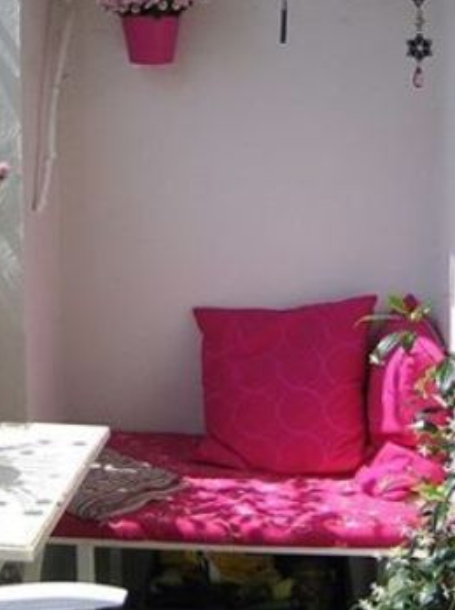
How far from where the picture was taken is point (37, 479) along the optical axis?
2.30m

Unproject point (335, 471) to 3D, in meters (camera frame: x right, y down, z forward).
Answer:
(0.30, 0.46, 3.33)

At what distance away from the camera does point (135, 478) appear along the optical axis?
314 centimetres

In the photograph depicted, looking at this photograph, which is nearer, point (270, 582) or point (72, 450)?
point (72, 450)

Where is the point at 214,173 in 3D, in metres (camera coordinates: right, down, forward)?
(-0.04, -0.39, 3.52)

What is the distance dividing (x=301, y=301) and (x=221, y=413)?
1.39 feet

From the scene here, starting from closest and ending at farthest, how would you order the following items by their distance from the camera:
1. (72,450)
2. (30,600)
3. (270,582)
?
(30,600) → (72,450) → (270,582)

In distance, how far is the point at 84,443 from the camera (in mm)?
2547

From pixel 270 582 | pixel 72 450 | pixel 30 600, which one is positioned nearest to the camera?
pixel 30 600

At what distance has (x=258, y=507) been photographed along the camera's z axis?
9.96 ft

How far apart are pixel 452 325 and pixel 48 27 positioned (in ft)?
4.57

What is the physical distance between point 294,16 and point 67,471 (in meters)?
1.67

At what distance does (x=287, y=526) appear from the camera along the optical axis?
9.61 ft

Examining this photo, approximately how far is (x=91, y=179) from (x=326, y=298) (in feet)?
2.58

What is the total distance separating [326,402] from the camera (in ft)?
10.9

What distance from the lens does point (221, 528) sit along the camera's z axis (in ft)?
9.57

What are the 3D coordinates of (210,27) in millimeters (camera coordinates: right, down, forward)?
(-48, -818, 3445)

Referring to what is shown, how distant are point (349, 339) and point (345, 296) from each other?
209mm

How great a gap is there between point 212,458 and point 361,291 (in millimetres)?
666

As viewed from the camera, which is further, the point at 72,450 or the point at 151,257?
the point at 151,257

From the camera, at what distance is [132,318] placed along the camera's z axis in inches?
142

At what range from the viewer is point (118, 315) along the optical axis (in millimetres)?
3601

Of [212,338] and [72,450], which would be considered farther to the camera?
[212,338]
